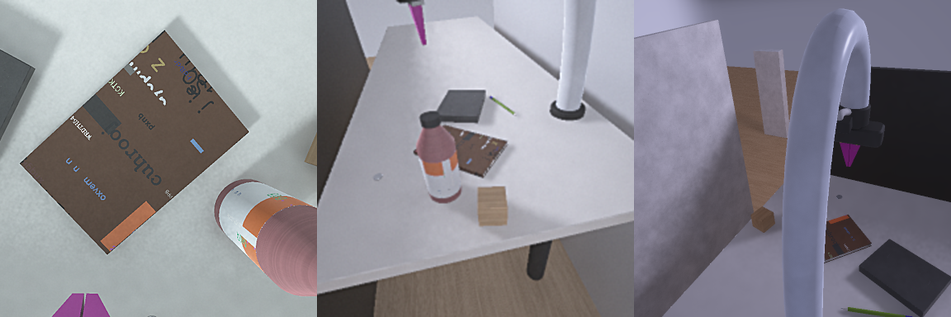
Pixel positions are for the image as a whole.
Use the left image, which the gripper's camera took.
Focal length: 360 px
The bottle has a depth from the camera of 247 mm.
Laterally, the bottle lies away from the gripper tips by 121 mm right.
